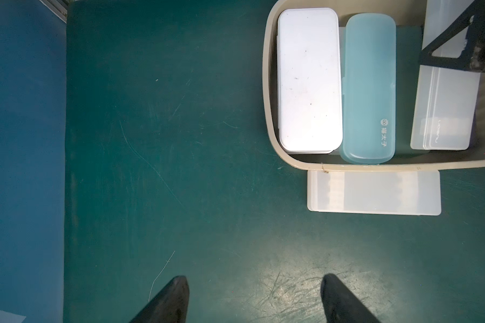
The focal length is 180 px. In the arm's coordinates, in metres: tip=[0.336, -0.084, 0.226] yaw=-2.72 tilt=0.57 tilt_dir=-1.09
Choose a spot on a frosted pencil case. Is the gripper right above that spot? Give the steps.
Frosted pencil case: at (443, 111)
Going straight down, the gripper lands at: (262, 212)
Offset right in the image ~ 0.257 m
Offset up in the image ~ 0.137 m
Image right, in the arm's axes = (cos(yaw), sin(yaw)) = (cos(-2.72), sin(-2.72)) = (-0.912, -0.409)
Image up, in the arm's axes = (-sin(yaw), cos(yaw)) = (0.409, -0.912)
Move = offset right * image right + offset up * image up = 0.257 * (-0.912, -0.409) + 0.137 * (0.409, -0.912) = (-0.178, -0.230) m
New position = tip + move = (0.336, -0.084) + (-0.178, -0.230) = (0.158, -0.314) m
Distance to move = sqrt((-0.178)**2 + (-0.230)**2) = 0.291 m
Lined up (within 0.02 m)? 0.291 >= 0.02, so no
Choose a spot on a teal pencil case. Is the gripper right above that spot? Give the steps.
Teal pencil case: at (369, 89)
Going straight down, the gripper lands at: (262, 212)
Offset right in the image ~ 0.160 m
Offset up in the image ~ 0.174 m
Image right, in the arm's axes = (cos(yaw), sin(yaw)) = (cos(-2.72), sin(-2.72)) = (-0.912, -0.409)
Image up, in the arm's axes = (-sin(yaw), cos(yaw)) = (0.409, -0.912)
Move = offset right * image right + offset up * image up = 0.160 * (-0.912, -0.409) + 0.174 * (0.409, -0.912) = (-0.075, -0.224) m
New position = tip + move = (0.336, -0.084) + (-0.075, -0.224) = (0.261, -0.308) m
Distance to move = sqrt((-0.075)**2 + (-0.224)**2) = 0.236 m
Lined up (within 0.02 m)? 0.236 >= 0.02, so no
